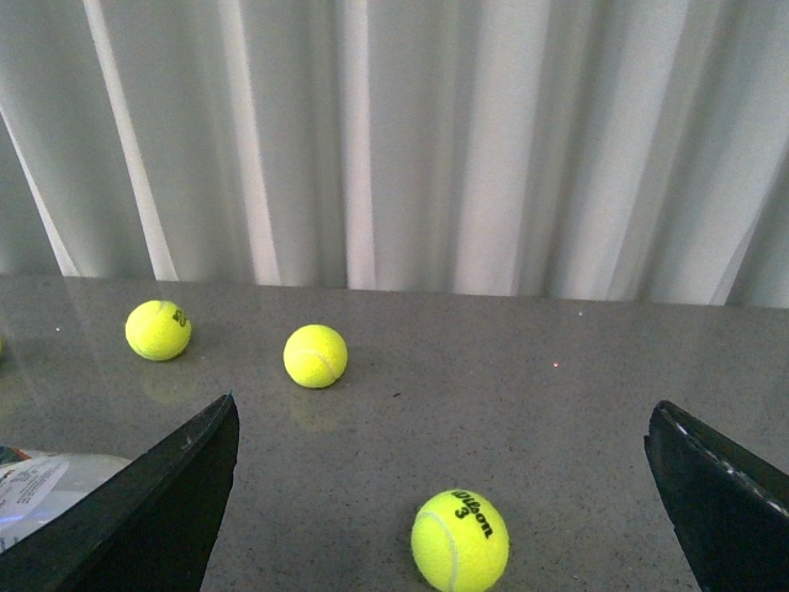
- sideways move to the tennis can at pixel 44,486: Left: 24.2 cm.
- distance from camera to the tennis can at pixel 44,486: 32.4 cm.
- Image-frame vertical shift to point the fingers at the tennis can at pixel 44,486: Down.
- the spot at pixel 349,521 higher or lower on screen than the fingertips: Lower.
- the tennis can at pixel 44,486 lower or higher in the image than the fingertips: Lower.
